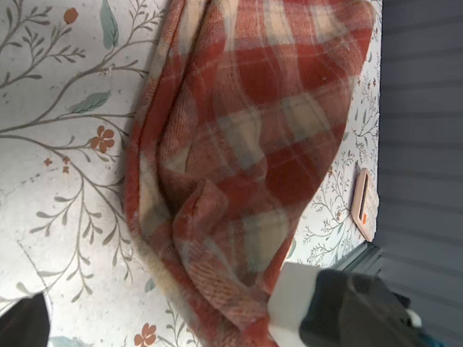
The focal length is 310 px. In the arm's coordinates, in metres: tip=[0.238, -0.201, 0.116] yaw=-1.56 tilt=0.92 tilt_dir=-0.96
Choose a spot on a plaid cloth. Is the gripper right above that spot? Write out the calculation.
Plaid cloth: pixel (260, 53)
Where the gripper would land: (49, 239)
Gap right in the image ~ 0.183 m
Gap up in the image ~ 0.120 m
Image right, in the arm's axes = (cos(yaw), sin(yaw)) = (cos(-1.56), sin(-1.56)) = (0.011, -1.000)
Image up, in the arm's axes = (-sin(yaw), cos(yaw)) = (1.000, 0.011)
Move = gap right * image right + gap up * image up = 0.183 * (0.011, -1.000) + 0.120 * (1.000, 0.011) = (0.122, -0.182) m
New position = tip + move = (0.238, -0.201) + (0.122, -0.182) = (0.360, -0.383) m
Length of the move = sqrt(0.122**2 + (-0.182)**2) = 0.219 m
Lined up (within 0.02 m)? 0.219 >= 0.02, so no
